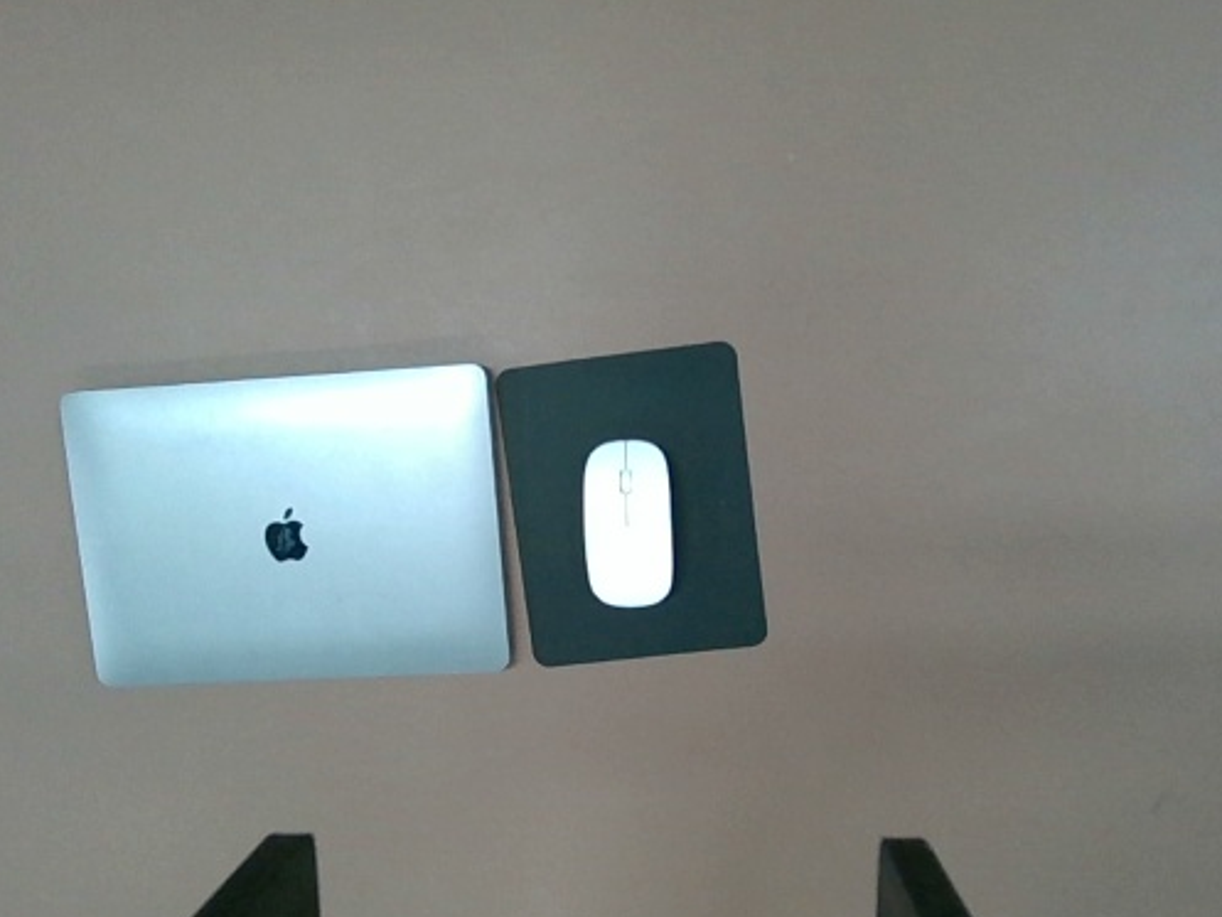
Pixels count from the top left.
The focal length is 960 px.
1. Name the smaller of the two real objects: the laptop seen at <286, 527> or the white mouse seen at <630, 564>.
The white mouse
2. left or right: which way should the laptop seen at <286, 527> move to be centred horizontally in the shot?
Right
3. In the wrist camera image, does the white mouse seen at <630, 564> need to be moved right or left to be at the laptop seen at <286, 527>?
Left
